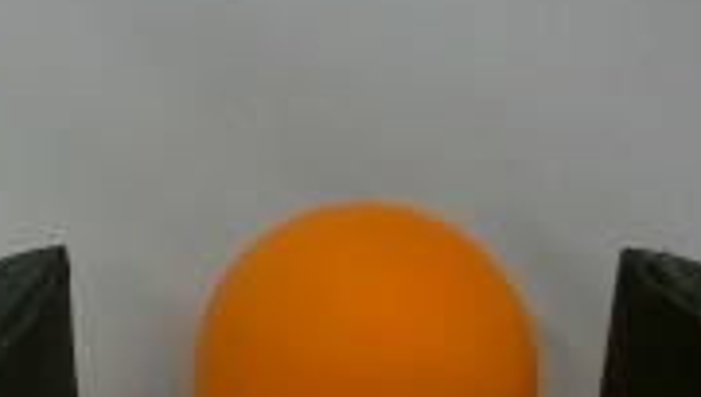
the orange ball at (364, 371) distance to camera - 0.08 metres
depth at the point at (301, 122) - 0.14 metres
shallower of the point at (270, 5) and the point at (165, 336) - the point at (165, 336)
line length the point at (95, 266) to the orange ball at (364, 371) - 0.06 metres
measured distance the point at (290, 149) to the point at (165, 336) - 0.04 metres
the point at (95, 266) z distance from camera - 0.12 metres
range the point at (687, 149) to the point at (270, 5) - 0.07 metres
